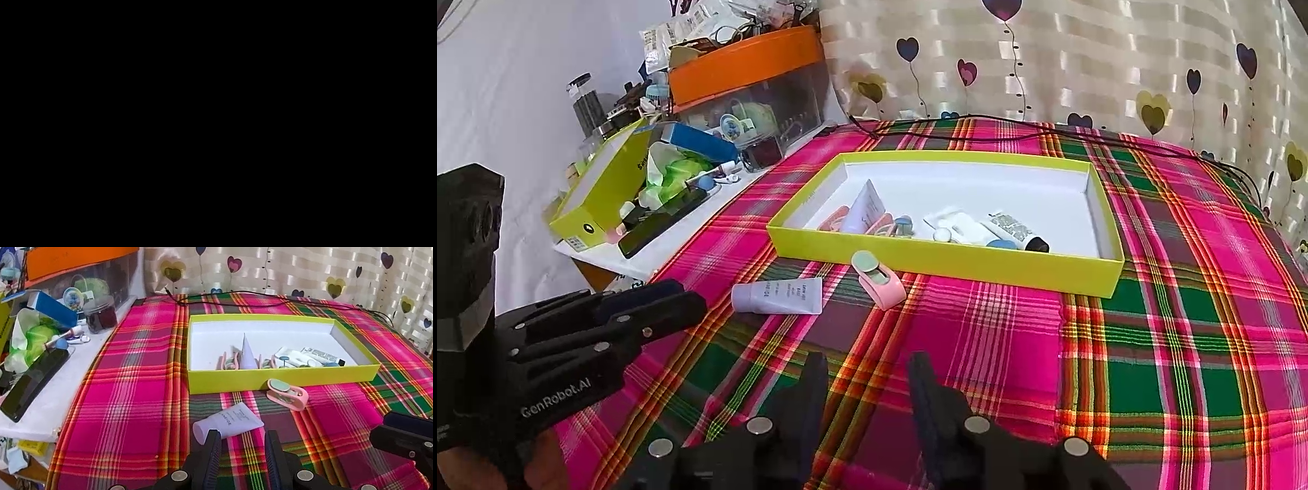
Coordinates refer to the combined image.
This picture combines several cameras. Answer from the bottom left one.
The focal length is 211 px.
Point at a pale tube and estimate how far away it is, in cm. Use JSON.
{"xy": [228, 420], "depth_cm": 19.7}
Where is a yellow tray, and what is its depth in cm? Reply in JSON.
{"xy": [229, 380], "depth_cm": 23.9}
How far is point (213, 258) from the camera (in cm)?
51.0
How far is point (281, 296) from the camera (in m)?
0.566
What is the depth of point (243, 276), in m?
0.555
